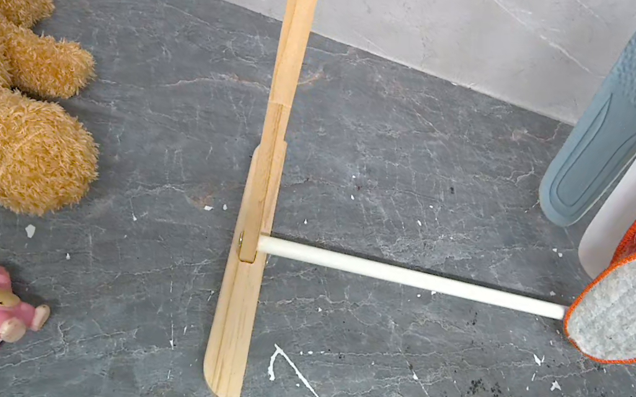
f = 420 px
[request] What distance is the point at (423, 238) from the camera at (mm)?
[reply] 409mm
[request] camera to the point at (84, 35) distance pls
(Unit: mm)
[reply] 438mm
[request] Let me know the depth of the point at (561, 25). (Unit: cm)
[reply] 51.8cm
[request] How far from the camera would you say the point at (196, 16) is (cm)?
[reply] 49.8cm
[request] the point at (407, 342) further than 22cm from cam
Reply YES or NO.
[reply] YES
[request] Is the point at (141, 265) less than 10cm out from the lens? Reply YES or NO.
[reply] NO
